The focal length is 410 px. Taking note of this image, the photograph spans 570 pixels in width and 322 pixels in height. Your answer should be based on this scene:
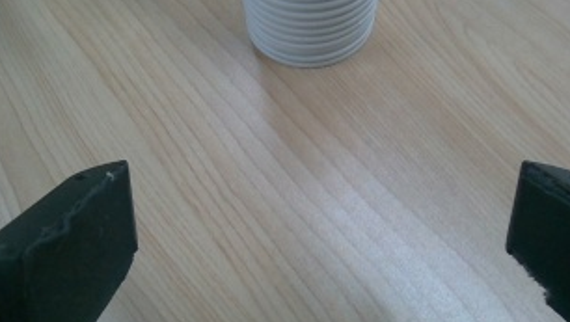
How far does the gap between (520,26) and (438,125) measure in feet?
0.269

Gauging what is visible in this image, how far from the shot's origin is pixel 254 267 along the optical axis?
6.98 inches

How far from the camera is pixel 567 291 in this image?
0.252 feet

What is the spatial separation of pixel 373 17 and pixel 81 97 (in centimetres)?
16.6

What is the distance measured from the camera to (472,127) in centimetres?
19.8

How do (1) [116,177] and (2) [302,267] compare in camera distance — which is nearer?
(1) [116,177]

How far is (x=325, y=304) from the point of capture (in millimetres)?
169

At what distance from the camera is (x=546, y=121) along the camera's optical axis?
0.646ft

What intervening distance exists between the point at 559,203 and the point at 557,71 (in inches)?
6.63

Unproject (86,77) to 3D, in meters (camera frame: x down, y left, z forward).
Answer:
(-0.047, 0.112, 0.226)

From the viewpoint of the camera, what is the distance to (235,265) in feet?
0.585

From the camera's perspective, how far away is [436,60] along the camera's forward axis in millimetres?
216

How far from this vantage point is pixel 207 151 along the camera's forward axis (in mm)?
202

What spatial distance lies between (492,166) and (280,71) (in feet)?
0.381

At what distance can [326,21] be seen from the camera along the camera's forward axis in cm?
18.9

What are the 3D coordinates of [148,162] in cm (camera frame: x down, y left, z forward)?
(0.1, 6.8, 20.1)

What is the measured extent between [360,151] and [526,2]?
137 millimetres

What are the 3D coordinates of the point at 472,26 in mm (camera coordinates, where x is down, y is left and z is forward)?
(-75, -104, 224)

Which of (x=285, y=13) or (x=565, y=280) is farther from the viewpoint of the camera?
(x=285, y=13)

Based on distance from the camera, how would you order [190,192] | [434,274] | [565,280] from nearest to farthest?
[565,280] < [434,274] < [190,192]

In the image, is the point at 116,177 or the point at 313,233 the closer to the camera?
the point at 116,177

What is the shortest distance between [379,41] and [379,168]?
77 millimetres

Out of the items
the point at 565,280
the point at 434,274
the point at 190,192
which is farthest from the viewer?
the point at 190,192
